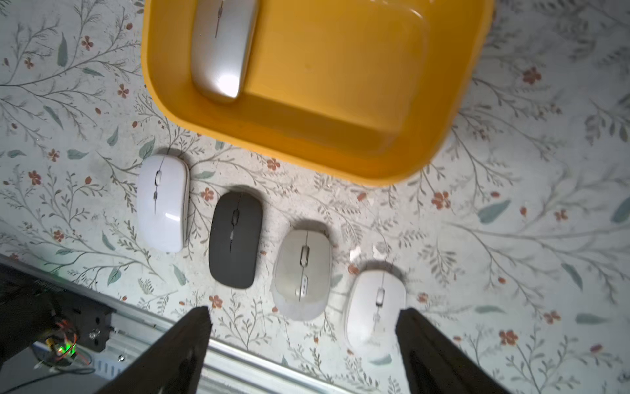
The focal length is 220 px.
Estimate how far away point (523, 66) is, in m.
0.203
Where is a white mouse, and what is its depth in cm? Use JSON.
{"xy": [162, 178], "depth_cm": 24.8}
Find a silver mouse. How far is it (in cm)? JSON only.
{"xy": [224, 18], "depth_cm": 20.1}
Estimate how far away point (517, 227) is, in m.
0.228
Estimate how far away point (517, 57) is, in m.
0.202
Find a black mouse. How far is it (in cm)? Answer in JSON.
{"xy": [237, 220], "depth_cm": 24.5}
